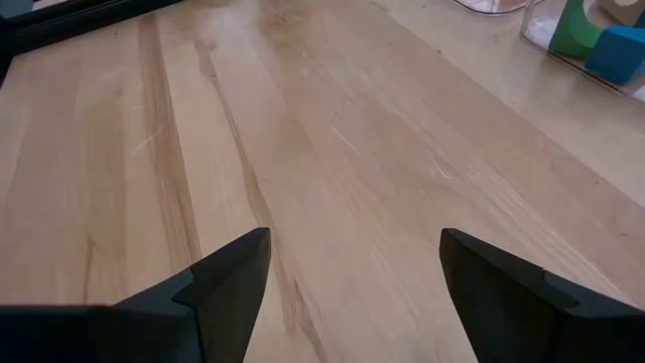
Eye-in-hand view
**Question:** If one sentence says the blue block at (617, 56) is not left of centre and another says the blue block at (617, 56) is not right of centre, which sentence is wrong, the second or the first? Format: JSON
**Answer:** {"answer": "the second"}

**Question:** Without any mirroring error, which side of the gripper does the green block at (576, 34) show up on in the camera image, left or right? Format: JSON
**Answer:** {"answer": "right"}

